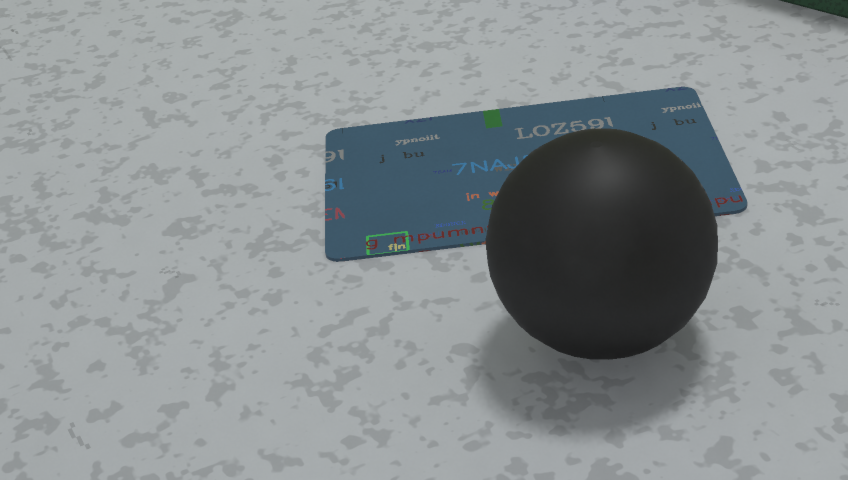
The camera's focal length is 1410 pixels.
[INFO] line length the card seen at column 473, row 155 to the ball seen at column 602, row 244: 9 centimetres
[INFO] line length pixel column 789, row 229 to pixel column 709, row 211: 5 centimetres
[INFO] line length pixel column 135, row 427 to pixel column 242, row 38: 16 centimetres
